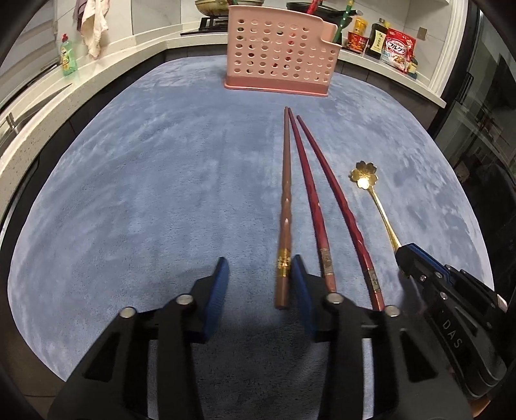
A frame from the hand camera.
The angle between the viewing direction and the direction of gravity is 34 deg.
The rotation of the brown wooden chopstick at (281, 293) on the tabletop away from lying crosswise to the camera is 85 deg.
